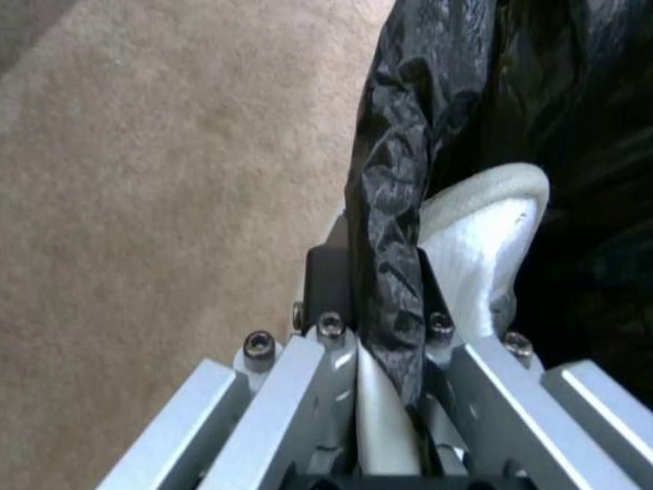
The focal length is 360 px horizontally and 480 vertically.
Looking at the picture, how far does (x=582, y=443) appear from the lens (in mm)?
68

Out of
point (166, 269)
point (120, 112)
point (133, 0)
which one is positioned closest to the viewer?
point (166, 269)

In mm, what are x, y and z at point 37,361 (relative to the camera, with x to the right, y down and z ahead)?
(-285, 86, 351)

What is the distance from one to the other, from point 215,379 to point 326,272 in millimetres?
48

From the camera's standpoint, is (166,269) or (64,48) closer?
(166,269)

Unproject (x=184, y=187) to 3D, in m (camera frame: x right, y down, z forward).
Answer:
(-0.178, -0.054, 0.450)

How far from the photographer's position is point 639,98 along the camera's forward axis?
0.155m

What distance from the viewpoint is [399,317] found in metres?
0.100

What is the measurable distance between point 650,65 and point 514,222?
79 mm

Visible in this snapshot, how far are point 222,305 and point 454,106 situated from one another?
342 millimetres

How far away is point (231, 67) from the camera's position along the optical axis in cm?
53.2

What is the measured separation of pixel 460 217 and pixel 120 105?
46.8 centimetres

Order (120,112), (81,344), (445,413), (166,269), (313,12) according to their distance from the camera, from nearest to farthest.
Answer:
(445,413), (81,344), (166,269), (120,112), (313,12)

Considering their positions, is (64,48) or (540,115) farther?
(64,48)

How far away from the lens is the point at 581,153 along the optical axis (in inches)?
6.72

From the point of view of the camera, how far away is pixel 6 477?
318 millimetres

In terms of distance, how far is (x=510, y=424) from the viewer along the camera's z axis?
7.6cm

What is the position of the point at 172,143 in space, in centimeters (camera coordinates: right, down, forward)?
(-20.0, -9.9, 46.5)

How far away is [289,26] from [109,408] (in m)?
0.487

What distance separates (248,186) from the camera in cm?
47.7

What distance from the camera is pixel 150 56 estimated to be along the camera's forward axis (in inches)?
19.57

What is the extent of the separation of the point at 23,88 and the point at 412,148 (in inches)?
20.42

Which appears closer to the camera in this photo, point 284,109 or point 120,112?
point 120,112
